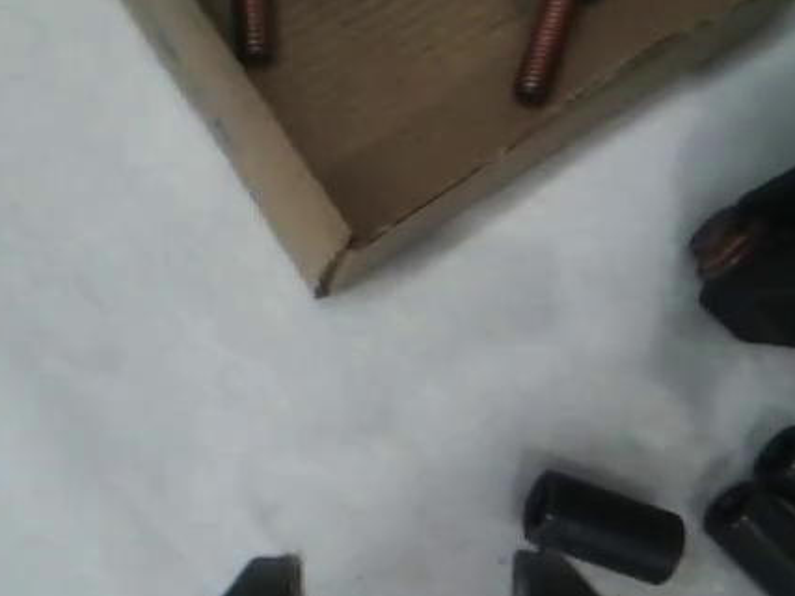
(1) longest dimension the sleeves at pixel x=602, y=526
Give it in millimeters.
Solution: approximately 38 millimeters
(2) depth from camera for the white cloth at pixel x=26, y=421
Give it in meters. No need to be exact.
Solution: approximately 0.20 meters
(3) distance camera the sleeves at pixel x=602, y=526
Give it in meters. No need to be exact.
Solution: approximately 0.21 meters
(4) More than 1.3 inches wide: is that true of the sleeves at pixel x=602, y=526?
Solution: no
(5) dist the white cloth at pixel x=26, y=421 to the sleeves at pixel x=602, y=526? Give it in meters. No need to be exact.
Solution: approximately 0.13 meters
